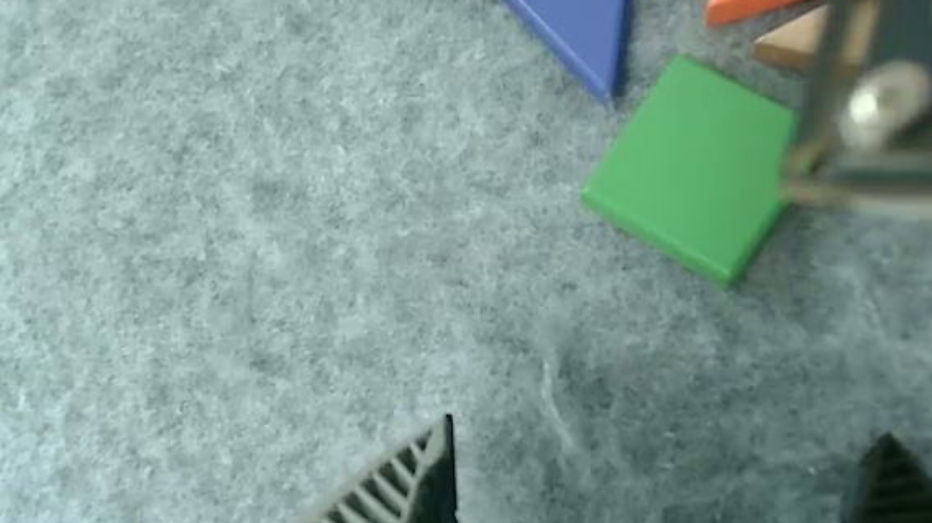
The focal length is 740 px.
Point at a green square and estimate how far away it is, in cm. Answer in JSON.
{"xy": [686, 177], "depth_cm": 14.4}
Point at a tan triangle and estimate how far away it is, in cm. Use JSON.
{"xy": [790, 46], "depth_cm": 14.4}
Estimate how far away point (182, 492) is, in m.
0.170
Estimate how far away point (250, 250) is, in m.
0.177
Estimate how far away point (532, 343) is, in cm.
15.6
